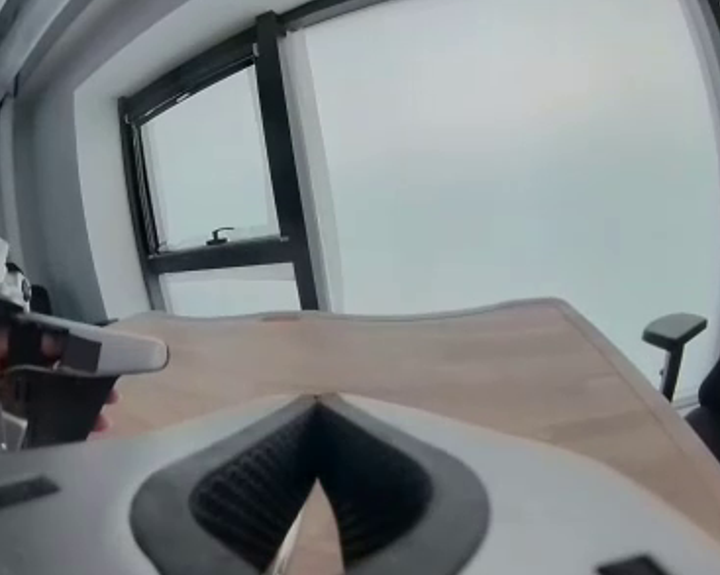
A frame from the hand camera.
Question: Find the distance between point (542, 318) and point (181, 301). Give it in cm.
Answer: Roughly 146.1 centimeters in a straight line.

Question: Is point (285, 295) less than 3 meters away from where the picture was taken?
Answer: yep

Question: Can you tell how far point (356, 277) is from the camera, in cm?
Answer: It's 110.7 centimeters away.

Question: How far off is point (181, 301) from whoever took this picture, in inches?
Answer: Somewhere near 52.0 inches.

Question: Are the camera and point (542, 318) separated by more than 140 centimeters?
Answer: nope

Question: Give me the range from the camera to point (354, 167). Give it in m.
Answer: 0.986 meters or so.

